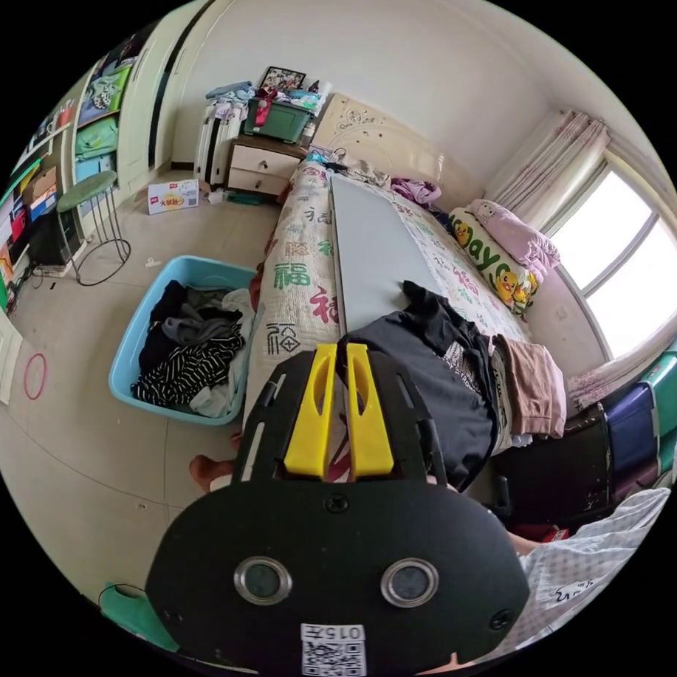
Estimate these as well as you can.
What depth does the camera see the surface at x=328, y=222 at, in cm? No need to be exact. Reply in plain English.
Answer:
The z-distance from the camera to the surface at x=328, y=222 is 68 cm.
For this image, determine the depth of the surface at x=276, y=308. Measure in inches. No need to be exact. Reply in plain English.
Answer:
The range from the camera to the surface at x=276, y=308 is 16 in.
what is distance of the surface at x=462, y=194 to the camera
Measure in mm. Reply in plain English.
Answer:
The surface at x=462, y=194 lies at roughly 1692 mm from the camera.
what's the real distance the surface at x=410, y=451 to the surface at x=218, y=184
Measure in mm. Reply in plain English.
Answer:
Taking depth into account, the surface at x=410, y=451 and the surface at x=218, y=184 are 1949 mm apart.
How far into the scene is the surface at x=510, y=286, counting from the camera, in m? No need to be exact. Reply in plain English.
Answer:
The range from the camera to the surface at x=510, y=286 is 1.06 m.
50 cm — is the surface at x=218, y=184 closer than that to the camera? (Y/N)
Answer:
N.
